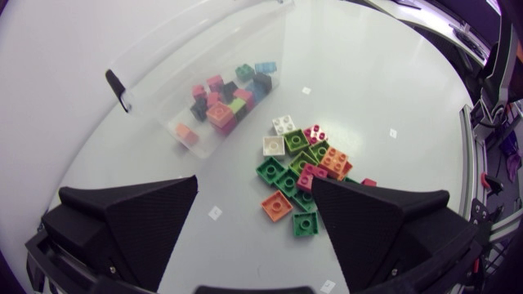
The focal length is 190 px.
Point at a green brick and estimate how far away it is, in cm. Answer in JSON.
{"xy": [271, 168], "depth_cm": 26.3}
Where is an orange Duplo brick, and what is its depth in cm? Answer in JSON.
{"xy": [276, 205], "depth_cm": 23.3}
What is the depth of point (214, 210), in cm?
25.8
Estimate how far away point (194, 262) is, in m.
0.214
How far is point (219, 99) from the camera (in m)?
0.248
